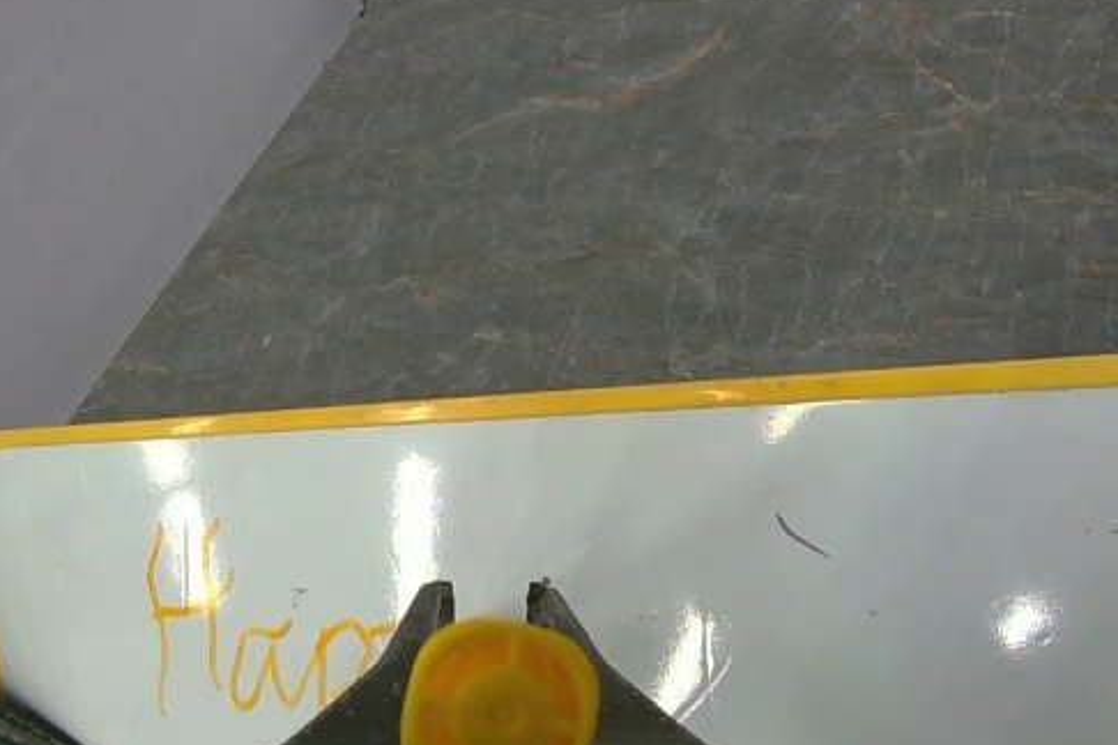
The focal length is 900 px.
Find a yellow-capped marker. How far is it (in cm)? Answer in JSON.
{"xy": [502, 700], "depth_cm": 7.8}
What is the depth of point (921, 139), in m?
0.412
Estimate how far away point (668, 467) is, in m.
0.194
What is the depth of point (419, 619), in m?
0.127
